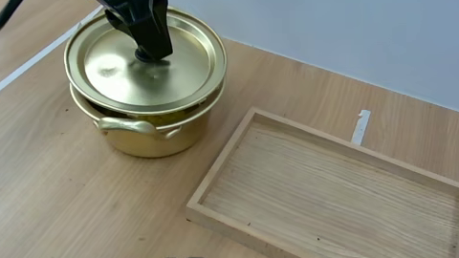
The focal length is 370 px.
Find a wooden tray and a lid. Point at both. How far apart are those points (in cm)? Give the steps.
Wooden tray: pixel (377, 225), depth ~ 37.1 cm
Lid: pixel (104, 71), depth ~ 37.2 cm
Gap across the image ~ 31.5 cm
Depth gap = 37.2 - 37.1 = 0.1 cm
Straight-line distance = sqrt(gap across the image**2 + depth gap**2) = sqrt(31.5**2 + 0.1**2) = 31.5 cm
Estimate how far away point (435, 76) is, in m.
0.476
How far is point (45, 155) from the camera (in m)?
0.417
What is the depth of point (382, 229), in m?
0.369
